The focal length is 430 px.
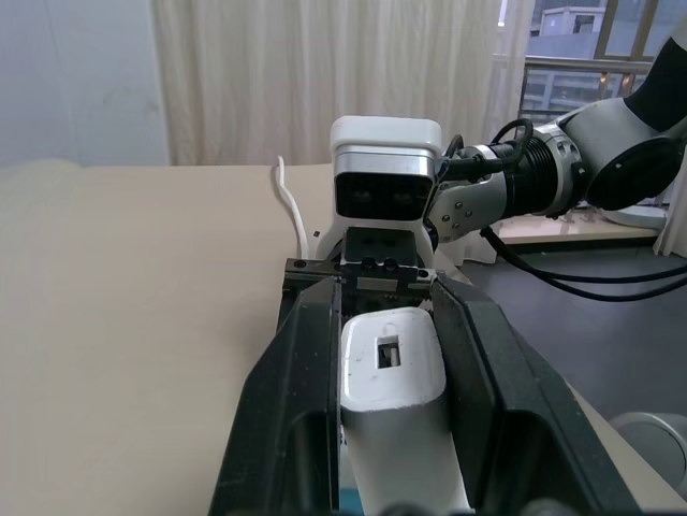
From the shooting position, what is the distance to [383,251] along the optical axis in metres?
0.194

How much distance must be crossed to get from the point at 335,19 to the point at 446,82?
1.276 ft

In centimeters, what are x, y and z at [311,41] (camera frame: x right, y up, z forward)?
(-9.2, 65.1, 124.2)

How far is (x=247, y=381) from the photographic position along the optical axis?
0.220 feet

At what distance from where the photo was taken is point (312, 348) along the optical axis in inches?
2.73

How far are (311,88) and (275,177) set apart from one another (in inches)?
32.46

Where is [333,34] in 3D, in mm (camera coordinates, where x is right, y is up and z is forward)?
(-27, 666, 1234)

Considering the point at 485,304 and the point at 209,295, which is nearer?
the point at 485,304

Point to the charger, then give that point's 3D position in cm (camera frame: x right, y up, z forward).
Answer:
[396, 403], at (1.0, -2.6, 7.7)

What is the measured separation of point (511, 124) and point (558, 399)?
31.0 centimetres

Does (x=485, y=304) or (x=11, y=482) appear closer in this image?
(x=485, y=304)

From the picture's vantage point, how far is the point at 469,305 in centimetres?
7.8

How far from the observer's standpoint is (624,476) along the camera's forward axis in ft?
0.605

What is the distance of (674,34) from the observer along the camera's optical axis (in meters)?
0.263

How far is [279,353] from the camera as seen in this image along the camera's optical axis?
0.070 meters

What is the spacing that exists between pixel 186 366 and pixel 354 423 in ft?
0.608

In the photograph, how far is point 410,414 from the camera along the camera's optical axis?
77 mm

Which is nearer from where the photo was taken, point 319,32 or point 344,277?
point 344,277
